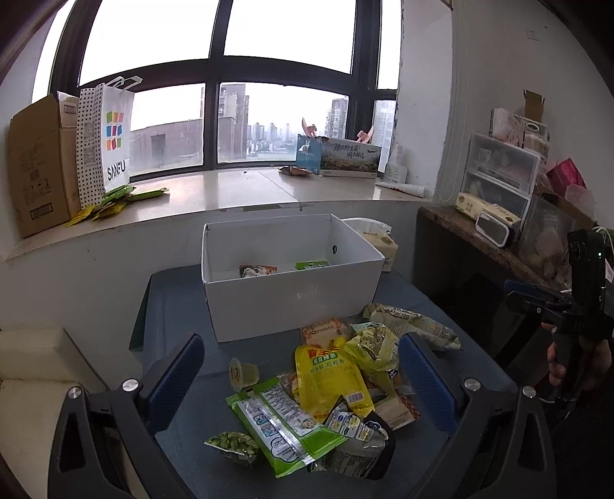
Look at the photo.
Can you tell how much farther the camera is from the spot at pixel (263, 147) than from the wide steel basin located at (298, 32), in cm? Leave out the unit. not visible
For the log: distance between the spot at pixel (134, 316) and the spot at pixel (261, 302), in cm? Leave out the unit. 44.0
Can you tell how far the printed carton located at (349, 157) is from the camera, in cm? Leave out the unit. 88.1
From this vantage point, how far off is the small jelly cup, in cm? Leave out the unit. 28.4
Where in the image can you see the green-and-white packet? (280, 422)
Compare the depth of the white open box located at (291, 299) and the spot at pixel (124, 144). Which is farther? spot at pixel (124, 144)
